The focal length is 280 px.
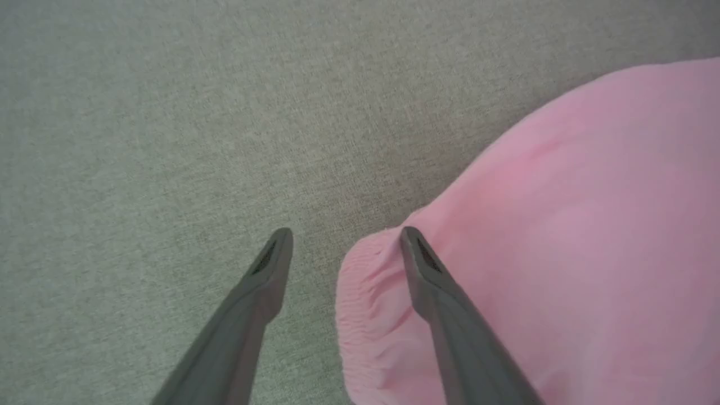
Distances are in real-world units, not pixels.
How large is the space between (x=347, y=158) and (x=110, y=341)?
5.43 inches

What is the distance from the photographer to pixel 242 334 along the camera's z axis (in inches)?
2.52

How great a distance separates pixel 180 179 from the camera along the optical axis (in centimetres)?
13.6

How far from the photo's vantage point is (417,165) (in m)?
0.141

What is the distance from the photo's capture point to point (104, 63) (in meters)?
0.153

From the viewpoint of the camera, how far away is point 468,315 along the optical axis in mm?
67

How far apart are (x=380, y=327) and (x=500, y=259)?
2.31 inches

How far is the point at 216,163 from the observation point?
0.138 m

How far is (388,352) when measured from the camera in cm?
11.3

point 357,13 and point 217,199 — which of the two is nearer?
point 217,199

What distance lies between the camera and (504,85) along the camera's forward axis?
6.06 inches

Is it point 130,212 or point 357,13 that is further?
point 357,13

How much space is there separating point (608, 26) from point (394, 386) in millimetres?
245

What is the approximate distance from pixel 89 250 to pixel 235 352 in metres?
0.123

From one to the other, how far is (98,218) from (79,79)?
3.40 inches

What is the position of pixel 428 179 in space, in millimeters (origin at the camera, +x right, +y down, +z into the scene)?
(35, -8, 139)

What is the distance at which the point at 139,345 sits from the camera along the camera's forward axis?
121 mm

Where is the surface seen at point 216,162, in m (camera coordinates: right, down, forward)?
(-0.070, -0.016, 0.138)

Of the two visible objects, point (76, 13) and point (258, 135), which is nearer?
point (258, 135)

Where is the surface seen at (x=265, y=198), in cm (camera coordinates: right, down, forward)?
(-4.5, 0.2, 13.5)

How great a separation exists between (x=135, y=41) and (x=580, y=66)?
26.3cm
